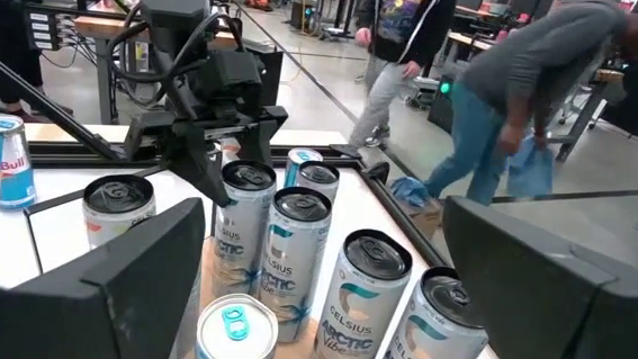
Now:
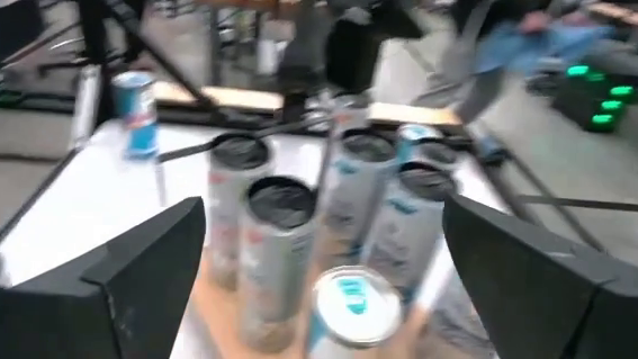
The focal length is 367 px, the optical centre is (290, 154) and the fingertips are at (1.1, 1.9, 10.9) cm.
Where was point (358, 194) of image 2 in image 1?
[244, 223]
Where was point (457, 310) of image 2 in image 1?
[336, 319]
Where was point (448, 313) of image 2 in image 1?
[329, 323]
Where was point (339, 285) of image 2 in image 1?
[221, 315]
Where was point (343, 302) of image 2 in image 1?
[226, 330]
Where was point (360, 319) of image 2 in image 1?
[241, 344]
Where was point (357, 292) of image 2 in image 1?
[238, 318]
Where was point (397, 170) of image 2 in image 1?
[274, 197]
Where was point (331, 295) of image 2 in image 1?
[214, 326]
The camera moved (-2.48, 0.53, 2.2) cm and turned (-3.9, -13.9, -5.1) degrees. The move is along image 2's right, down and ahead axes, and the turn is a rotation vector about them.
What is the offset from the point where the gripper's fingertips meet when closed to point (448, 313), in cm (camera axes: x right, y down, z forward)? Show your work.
Same point in image 1: (329, 323)
Lens distortion: small
Corrected for the turn = (329, 323) rotated by (3.9, 13.9, 5.1) degrees = (406, 308)
Parallax in x = 406 - 448 = -42 px
Pixels from centre = 406 - 290 = 116 px
Depth = (focal length * move right - pixels from centre * move ahead) / parallax = (367 * (-2.48) - 116 * 2.2) / (-42) = (-910.16 - 255.2) / (-42) = -1165.36 / (-42) = 27.7 cm
Right of the camera ≈ 12.0 cm
Down from the camera ≈ 12.1 cm
Offset = (right, down, depth) - fingertips = (12.0, 12.1, 27.7) - (1.1, 1.9, 10.9) = (10.9, 10.2, 16.8) cm
If I closed now, would that point be between the fingertips? no
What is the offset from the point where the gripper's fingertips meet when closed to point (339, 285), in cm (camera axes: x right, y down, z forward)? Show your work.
Same point in image 1: (221, 315)
Lens distortion: small
Corrected for the turn = (221, 315) rotated by (3.9, 13.9, 5.1) degrees = (299, 281)
Parallax in x = 299 - 339 = -40 px
Pixels from centre = 299 - 290 = 9 px
Depth = (focal length * move right - pixels from centre * move ahead) / parallax = (367 * (-2.48) - 9 * 2.2) / (-40) = (-910.16 - 19.8) / (-40) = -929.96 / (-40) = 23.2 cm
Right of the camera = (x - centre x) * depth / focal length = (339 - 290) * 23.2 / 367 = 3.1 cm
Down from the camera = (y - centre y) * depth / focal length = (285 - 154) * 23.2 / 367 = 8.3 cm
Offset = (right, down, depth) - fingertips = (3.1, 8.3, 23.2) - (1.1, 1.9, 10.9) = (2.0, 6.4, 12.3) cm
If I closed now, would that point be between the fingertips? no
